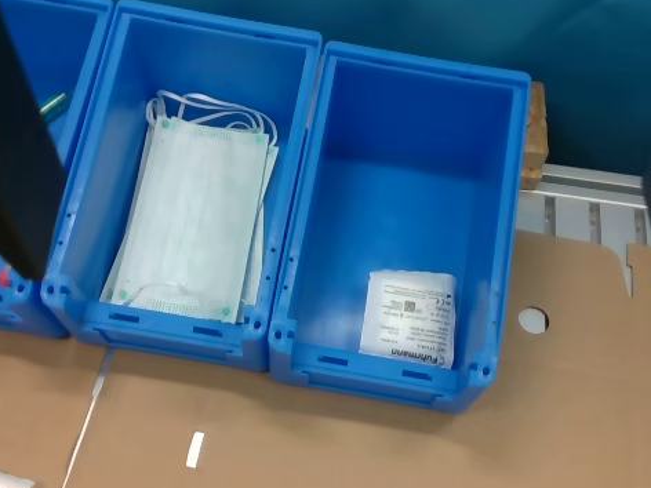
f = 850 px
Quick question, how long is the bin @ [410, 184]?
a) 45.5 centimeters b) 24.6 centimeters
b
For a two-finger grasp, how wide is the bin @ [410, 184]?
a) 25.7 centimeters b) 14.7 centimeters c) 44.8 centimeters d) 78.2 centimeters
b
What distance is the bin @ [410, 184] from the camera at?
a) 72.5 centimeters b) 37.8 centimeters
a
